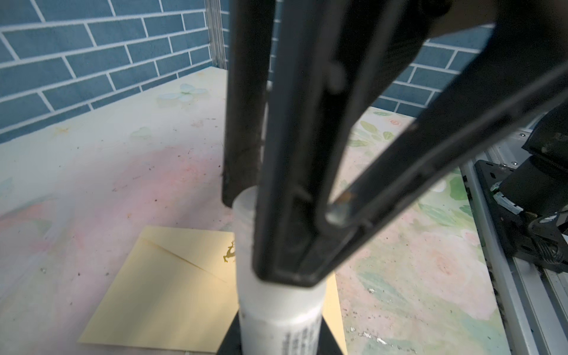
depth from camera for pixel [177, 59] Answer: 0.577 m
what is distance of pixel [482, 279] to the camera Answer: 0.225 m
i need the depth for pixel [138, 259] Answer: 0.213 m
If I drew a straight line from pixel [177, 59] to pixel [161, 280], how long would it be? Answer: 0.608 m
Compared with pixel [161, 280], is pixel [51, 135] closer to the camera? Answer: no
